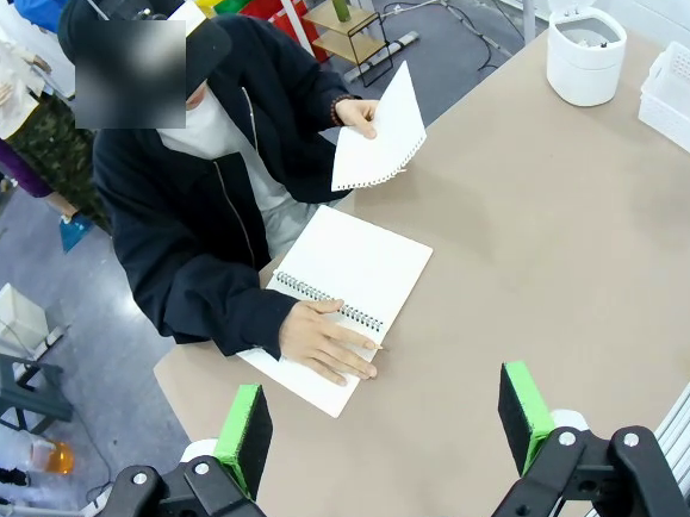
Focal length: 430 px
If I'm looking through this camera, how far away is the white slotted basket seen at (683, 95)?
Approx. 609 mm.
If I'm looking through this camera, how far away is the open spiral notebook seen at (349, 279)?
Approx. 642 mm.
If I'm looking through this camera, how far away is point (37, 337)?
Approx. 1818 mm.
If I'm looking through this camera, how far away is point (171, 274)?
Approx. 627 mm.
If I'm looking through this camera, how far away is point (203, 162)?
Approx. 675 mm.
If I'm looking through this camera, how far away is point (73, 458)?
Approx. 1563 mm.
